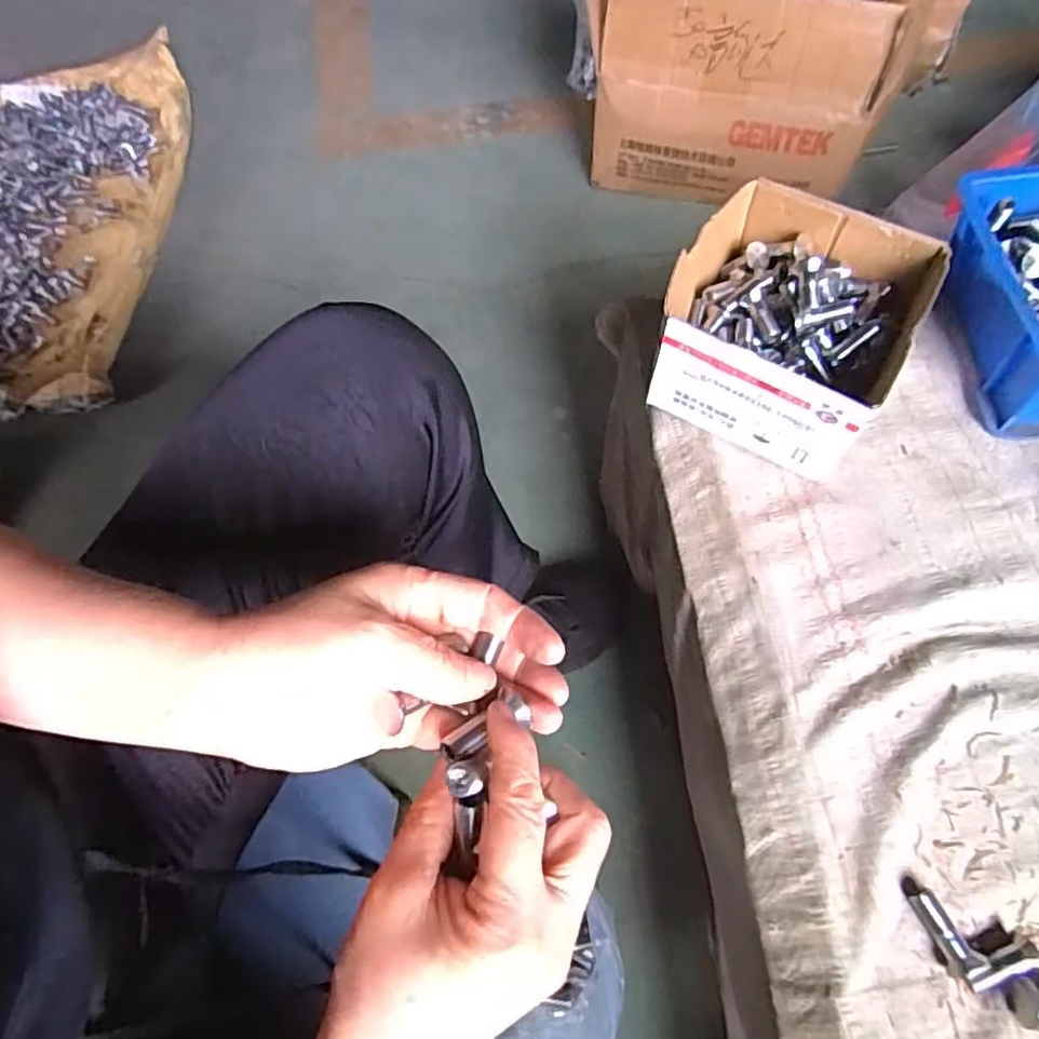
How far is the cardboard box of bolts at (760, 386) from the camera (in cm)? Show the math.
Edge pixels: (844, 205), (731, 444)
Actual span ≈ 17.4 cm
Apparent span = √((844 - 731)² + (444 - 205)²) = 264 px
Focal length ≈ 690 px
Distance from the camera = focal length · actual span / apparent span = 690 · 17.4 / 264 = 45.5 cm
